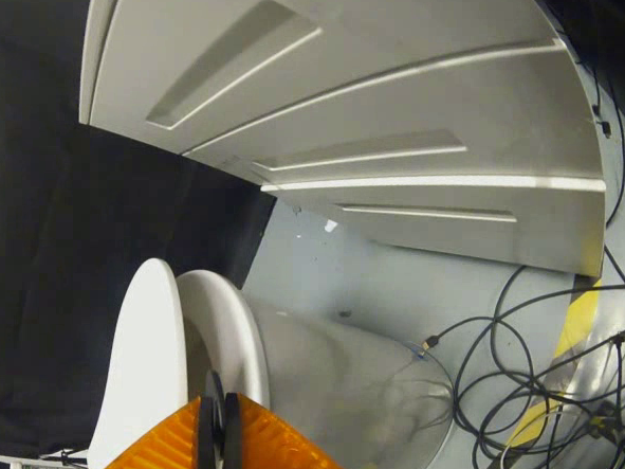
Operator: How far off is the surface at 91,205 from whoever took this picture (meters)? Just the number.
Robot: 0.704
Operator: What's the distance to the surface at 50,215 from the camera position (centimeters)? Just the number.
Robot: 63.4
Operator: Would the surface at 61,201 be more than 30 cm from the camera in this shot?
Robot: Yes
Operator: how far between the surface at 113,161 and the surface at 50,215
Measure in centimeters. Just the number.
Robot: 22.4
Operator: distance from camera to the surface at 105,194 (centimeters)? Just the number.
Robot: 72.3
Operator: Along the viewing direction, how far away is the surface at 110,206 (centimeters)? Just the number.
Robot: 73.8
